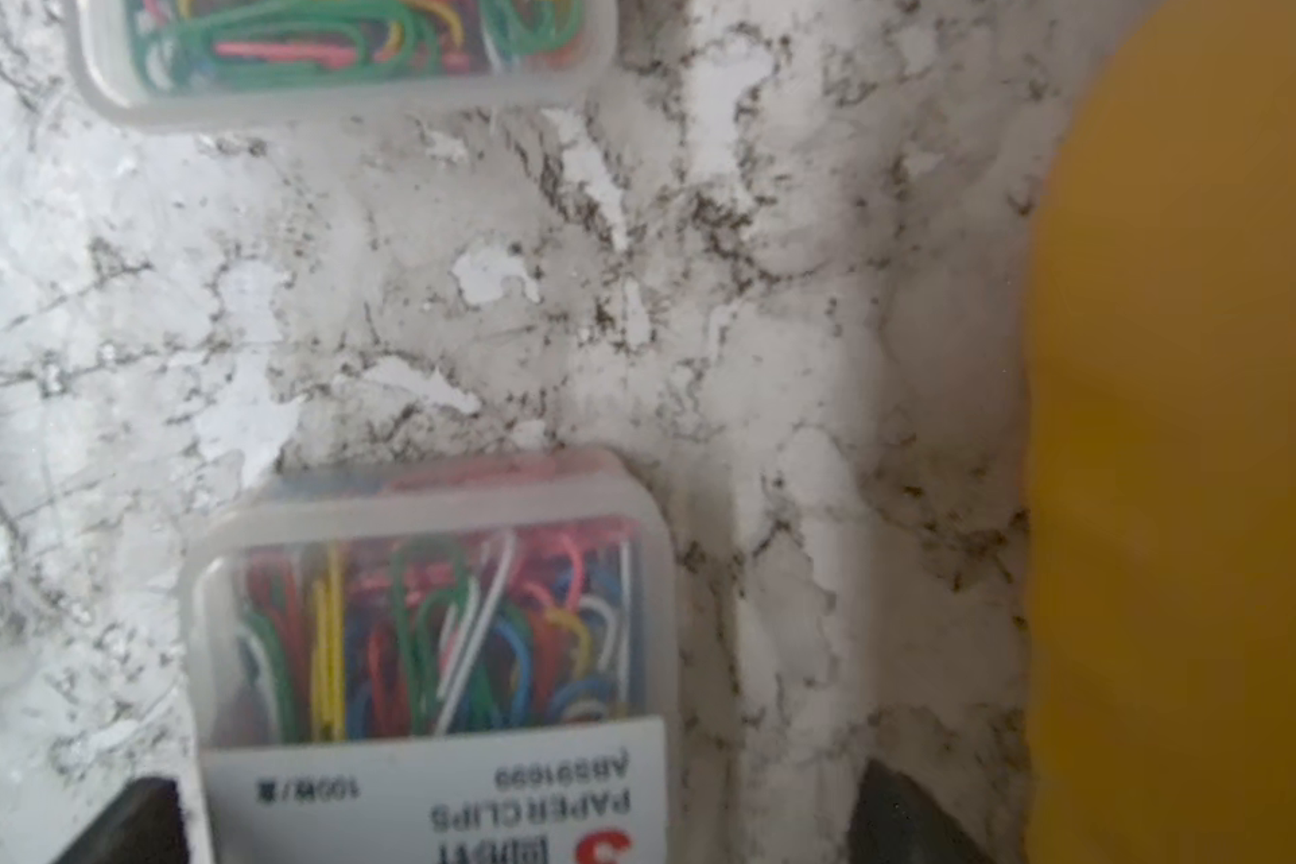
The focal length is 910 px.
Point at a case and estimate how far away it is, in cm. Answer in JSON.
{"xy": [426, 630], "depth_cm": 9.2}
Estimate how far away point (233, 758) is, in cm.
9.2
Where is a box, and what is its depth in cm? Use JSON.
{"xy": [1292, 379], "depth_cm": 6.6}
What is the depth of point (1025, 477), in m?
0.118
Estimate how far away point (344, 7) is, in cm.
8.6
